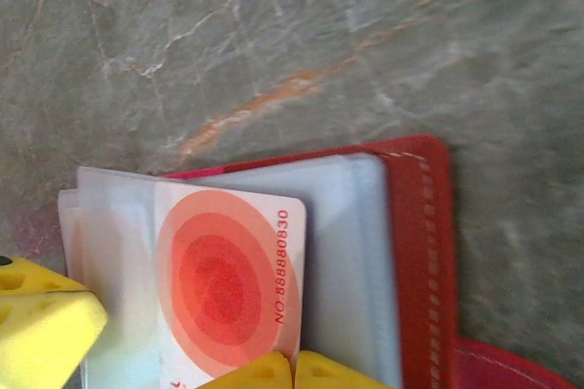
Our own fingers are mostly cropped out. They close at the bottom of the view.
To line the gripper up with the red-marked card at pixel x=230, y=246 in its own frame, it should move 0.02 m left and 0.03 m up.
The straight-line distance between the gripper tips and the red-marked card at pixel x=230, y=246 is 0.04 m.
